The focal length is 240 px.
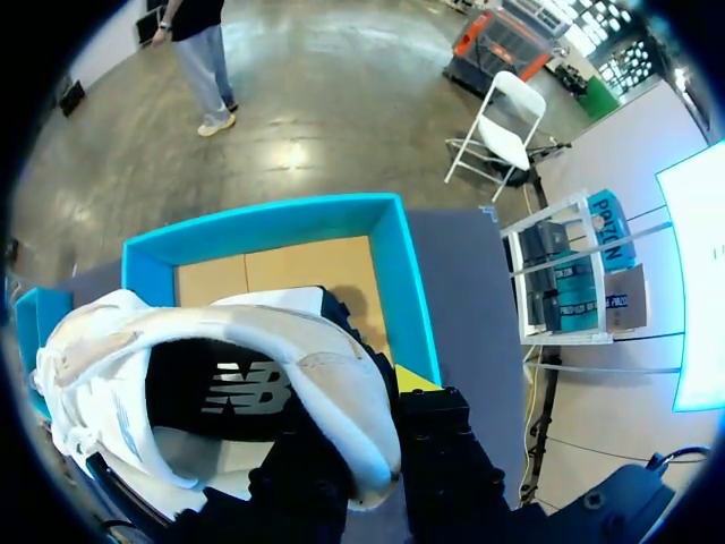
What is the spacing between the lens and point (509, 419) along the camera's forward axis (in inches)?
17.09

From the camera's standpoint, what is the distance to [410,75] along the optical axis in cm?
168.4

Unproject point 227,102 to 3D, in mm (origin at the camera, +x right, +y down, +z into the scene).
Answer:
(-1056, -1229, 1065)

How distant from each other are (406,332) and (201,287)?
0.330 m

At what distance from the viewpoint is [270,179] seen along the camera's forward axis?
1152mm

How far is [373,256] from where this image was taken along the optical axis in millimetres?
398

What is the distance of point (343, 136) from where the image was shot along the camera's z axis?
1.330 metres

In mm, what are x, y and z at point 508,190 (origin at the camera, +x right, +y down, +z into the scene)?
(1096, -742, 1710)

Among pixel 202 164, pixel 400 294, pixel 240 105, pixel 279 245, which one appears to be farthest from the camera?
pixel 240 105

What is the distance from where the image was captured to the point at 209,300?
0.311 meters

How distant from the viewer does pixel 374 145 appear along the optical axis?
54.29 inches

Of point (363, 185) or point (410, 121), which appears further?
point (410, 121)

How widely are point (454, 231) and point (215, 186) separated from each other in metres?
1.298

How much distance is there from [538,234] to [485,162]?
0.835 metres

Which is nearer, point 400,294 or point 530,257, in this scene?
point 400,294

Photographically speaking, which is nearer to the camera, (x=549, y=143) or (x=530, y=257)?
(x=530, y=257)

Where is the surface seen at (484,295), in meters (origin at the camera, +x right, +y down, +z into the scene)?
(0.222, 0.035, 0.466)

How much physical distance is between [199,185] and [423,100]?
6.065 ft

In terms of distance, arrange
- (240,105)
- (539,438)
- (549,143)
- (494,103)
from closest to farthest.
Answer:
(240,105) → (539,438) → (494,103) → (549,143)

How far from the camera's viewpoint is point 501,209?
1.642 metres

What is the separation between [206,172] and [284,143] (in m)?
0.517

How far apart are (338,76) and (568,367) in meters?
2.693

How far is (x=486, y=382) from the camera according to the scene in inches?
16.94
